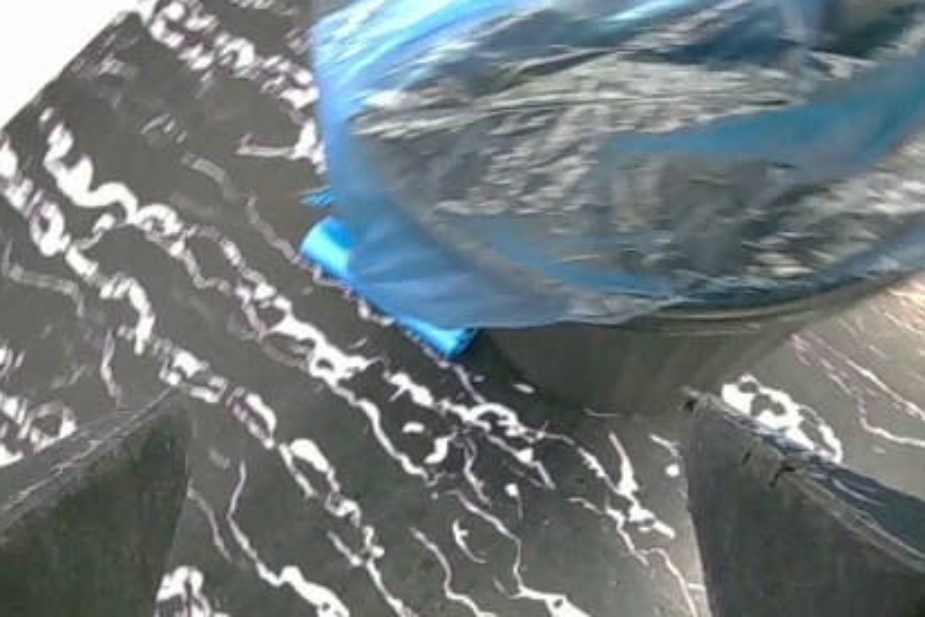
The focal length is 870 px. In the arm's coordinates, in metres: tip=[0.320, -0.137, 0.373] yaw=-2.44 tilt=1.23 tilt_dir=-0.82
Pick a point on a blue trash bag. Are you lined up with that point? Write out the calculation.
Blue trash bag: pixel (640, 65)
Where the gripper would land if it went straight down: (527, 565)
Gap right in the image ~ 0.051 m
Gap up in the image ~ 0.130 m
Image right, in the arm's axes = (cos(yaw), sin(yaw)) = (cos(-2.44), sin(-2.44)) = (-0.764, -0.645)
Image up, in the arm's axes = (-sin(yaw), cos(yaw)) = (0.645, -0.764)
Move = gap right * image right + gap up * image up = 0.051 * (-0.764, -0.645) + 0.130 * (0.645, -0.764) = (0.045, -0.132) m
Goal = tip + move = (0.320, -0.137) + (0.045, -0.132) = (0.365, -0.269) m
Distance to move = sqrt(0.045**2 + (-0.132)**2) = 0.139 m
Lined up (within 0.02 m)? 0.139 >= 0.02, so no
